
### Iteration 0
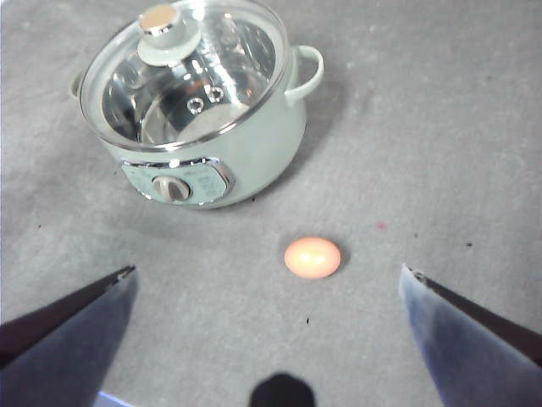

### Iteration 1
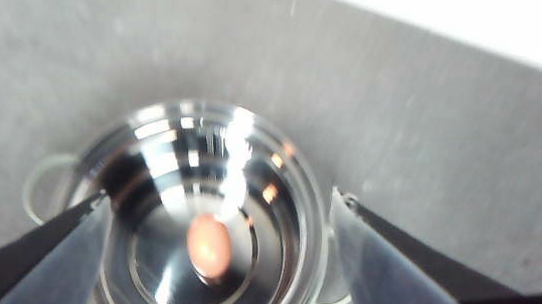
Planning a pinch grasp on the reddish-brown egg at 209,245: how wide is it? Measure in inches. 1.7 inches
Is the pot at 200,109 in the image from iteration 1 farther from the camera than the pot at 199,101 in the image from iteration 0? Nope
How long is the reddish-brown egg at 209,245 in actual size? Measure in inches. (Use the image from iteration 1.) 2.6 inches
